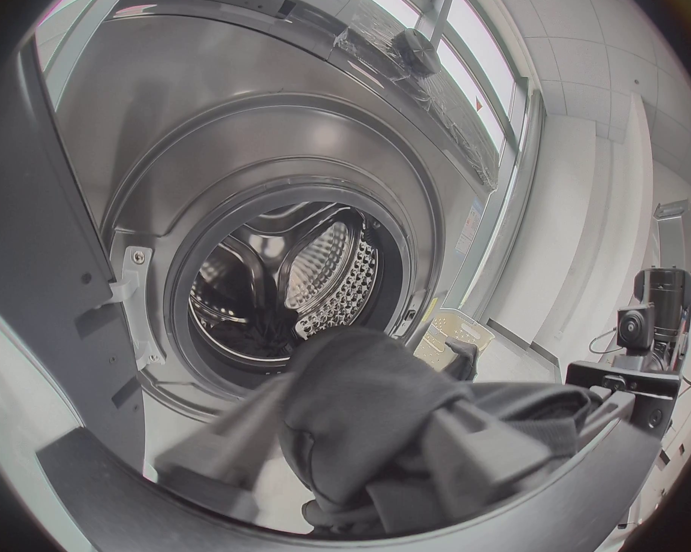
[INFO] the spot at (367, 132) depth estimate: 15.8 cm
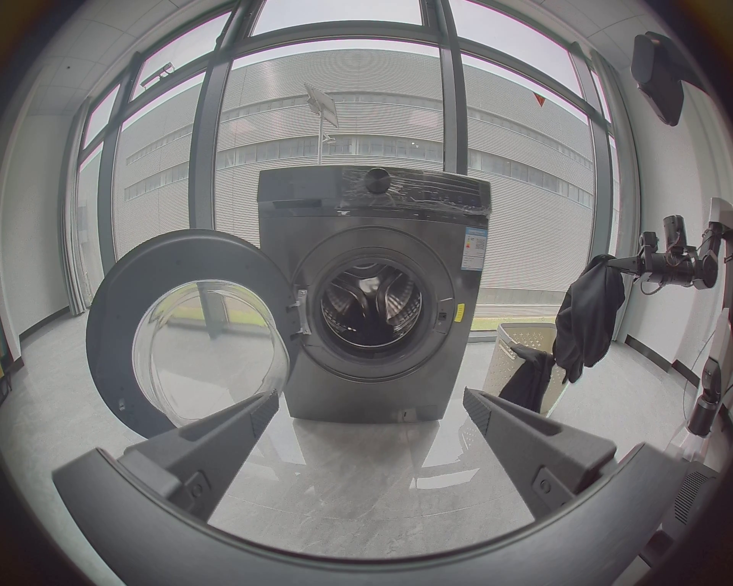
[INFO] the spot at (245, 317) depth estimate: 33.6 cm
